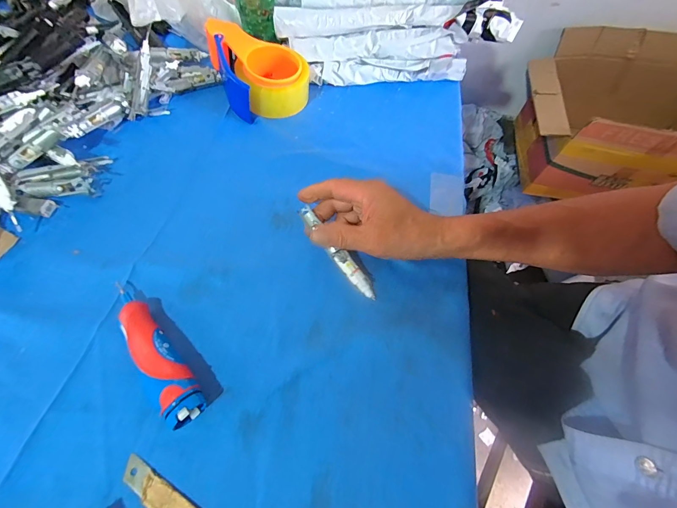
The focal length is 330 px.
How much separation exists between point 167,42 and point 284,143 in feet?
1.07

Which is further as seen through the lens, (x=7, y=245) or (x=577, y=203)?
(x=7, y=245)

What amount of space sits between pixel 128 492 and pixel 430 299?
0.32 m

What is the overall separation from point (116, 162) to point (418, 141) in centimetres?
40.9

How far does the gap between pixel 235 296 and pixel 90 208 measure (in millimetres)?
219

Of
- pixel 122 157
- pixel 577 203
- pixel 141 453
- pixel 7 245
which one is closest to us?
pixel 141 453

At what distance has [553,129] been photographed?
716 millimetres

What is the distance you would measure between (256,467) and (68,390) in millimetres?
188

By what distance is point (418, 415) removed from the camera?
0.982ft

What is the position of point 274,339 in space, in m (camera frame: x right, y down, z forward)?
(-0.064, 0.084, 0.321)

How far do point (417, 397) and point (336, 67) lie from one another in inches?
18.62

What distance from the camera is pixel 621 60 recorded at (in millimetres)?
819

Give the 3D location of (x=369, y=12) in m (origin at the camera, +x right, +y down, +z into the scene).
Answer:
(0.045, -0.355, 0.479)

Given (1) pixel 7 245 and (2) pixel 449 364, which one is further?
(1) pixel 7 245

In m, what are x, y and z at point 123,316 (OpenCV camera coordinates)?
(-0.204, 0.059, 0.309)

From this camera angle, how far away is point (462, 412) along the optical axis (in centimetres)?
30.0

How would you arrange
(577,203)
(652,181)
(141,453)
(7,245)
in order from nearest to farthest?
(141,453), (577,203), (7,245), (652,181)

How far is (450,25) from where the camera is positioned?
19.21 inches

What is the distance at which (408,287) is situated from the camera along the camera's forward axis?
35.6 centimetres

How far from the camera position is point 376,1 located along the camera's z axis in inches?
19.72

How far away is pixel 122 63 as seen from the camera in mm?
484

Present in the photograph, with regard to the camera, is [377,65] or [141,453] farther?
[377,65]

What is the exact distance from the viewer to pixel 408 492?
26.9cm
